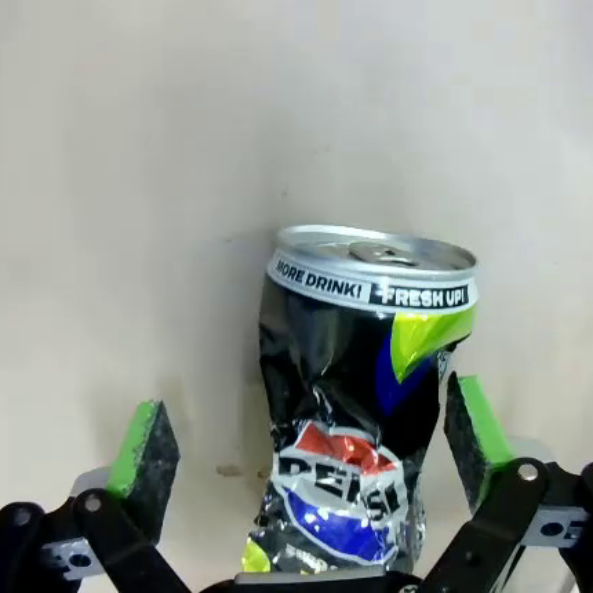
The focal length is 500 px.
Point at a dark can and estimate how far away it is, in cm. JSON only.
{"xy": [364, 388], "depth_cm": 11.1}
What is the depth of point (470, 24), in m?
0.137
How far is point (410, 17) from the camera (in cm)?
13.8
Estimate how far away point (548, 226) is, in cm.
15.0
